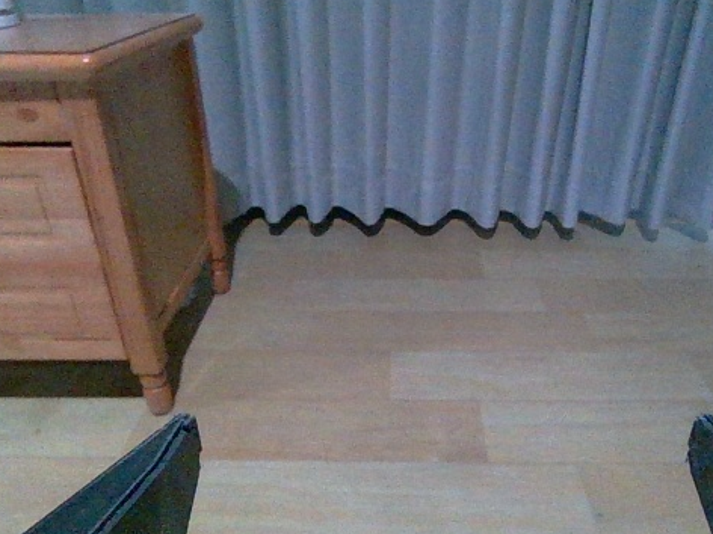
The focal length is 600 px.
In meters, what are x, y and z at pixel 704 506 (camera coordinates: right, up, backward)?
(0.056, -0.039, -0.091)

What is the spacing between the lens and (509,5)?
1103 mm

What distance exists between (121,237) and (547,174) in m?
0.91

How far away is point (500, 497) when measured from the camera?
0.74 meters

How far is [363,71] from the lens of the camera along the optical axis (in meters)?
1.20

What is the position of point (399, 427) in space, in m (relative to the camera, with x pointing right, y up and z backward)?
(0.063, -0.233, -0.857)

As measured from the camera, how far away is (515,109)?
1.22 metres

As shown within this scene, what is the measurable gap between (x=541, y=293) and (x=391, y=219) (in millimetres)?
472

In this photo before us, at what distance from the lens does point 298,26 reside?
116.2 cm

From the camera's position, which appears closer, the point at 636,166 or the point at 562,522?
the point at 562,522

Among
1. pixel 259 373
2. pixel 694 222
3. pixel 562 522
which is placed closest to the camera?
pixel 562 522

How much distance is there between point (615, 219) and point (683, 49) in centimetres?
35.8

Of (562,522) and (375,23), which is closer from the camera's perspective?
(562,522)

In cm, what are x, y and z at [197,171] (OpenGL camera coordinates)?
(-27.4, 16.4, -106.8)

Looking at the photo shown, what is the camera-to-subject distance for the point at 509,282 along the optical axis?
46.98 inches

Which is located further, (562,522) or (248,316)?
(248,316)

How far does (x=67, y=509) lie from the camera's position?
7.6 cm

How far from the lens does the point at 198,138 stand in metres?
1.07

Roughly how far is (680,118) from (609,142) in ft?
0.45

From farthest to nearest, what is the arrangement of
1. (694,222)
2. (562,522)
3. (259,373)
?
1. (694,222)
2. (259,373)
3. (562,522)

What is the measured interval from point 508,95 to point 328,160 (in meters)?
0.39

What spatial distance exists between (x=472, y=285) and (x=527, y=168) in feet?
1.00

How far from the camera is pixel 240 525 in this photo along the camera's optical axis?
2.354 ft
